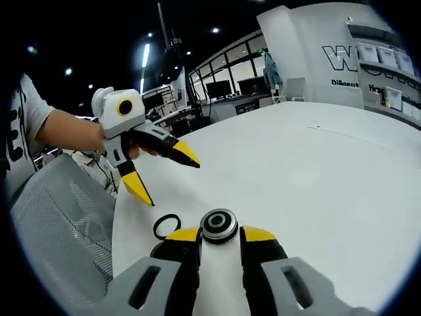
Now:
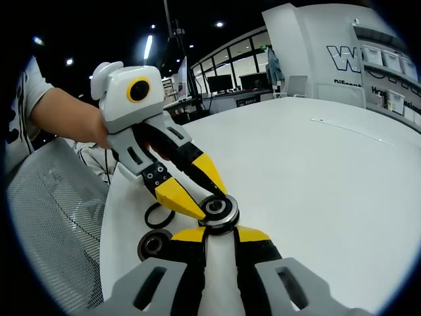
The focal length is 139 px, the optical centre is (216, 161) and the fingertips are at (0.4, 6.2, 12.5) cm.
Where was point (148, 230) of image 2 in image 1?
[158, 242]
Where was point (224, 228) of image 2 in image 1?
[225, 239]
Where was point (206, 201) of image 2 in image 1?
[208, 215]
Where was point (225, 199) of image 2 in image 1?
[225, 213]
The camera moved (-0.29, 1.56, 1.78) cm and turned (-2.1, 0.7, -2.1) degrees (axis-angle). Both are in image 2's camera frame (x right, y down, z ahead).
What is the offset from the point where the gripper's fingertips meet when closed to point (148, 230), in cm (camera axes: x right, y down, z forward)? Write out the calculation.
Same point in image 1: (158, 242)
Lens distortion: too large to triangulate
Estimated depth ≈ 13.7 cm
Right of the camera ≈ -8.1 cm
Down from the camera ≈ 8.3 cm
From the fingertips = (right, down, depth) - fingertips = (-8.1, 8.3, 13.7) - (0.4, 6.2, 12.5) = (-8.5, 2.1, 1.2) cm
Would closing now pinch that exact spot? no
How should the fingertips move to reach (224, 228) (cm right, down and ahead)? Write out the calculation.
Same point in image 1: (225, 239)
Lens distortion: too large to triangulate
Estimated depth ≈ 11.6 cm
Right of the camera ≈ 0.7 cm
Down from the camera ≈ 6.1 cm
From the fingertips = (right, down, depth) - fingertips = (0.7, 6.1, 11.6) - (0.4, 6.2, 12.5) = (0.3, -0.1, -0.9) cm
Would closing now pinch that exact spot? yes
